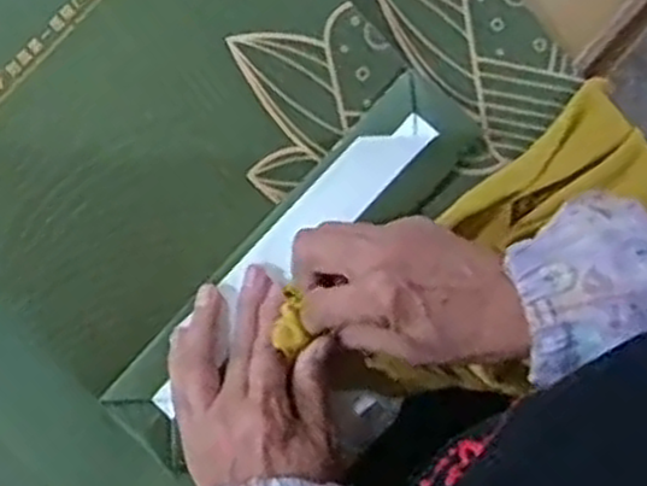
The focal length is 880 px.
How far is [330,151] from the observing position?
52.4cm

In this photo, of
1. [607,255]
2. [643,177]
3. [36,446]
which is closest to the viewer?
[607,255]

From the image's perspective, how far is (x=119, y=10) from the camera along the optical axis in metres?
0.505

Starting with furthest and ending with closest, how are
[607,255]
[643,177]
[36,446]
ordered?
[643,177], [36,446], [607,255]

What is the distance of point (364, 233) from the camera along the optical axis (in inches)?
18.35

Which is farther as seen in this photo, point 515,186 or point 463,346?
point 515,186

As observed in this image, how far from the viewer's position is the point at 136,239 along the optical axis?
51.4 cm

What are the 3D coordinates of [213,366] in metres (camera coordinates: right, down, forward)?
(-0.061, 0.067, 0.481)

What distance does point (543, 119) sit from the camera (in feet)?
1.783

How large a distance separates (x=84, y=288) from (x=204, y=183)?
93 mm

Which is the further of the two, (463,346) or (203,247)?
(203,247)

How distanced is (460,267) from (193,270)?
6.26 inches

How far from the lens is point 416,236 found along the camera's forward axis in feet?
1.516

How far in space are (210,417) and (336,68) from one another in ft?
0.694

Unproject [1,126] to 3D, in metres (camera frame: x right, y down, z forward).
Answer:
(-0.186, -0.067, 0.490)

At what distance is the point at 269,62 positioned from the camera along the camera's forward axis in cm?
50.4

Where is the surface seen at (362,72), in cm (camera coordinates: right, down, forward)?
(2.2, -10.1, 52.0)

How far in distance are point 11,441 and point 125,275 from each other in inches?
4.42

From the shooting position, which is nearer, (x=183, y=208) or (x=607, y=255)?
(x=607, y=255)

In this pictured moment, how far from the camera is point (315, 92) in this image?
514mm

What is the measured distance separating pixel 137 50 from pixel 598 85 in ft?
0.921

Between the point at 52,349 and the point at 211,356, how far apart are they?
0.093 metres

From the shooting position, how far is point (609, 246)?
42.2 centimetres
